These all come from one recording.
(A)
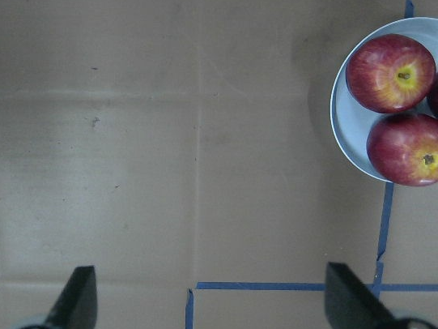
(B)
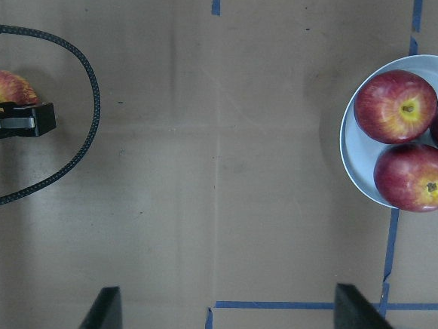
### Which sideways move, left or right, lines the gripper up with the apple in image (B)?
right

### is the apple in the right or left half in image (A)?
right

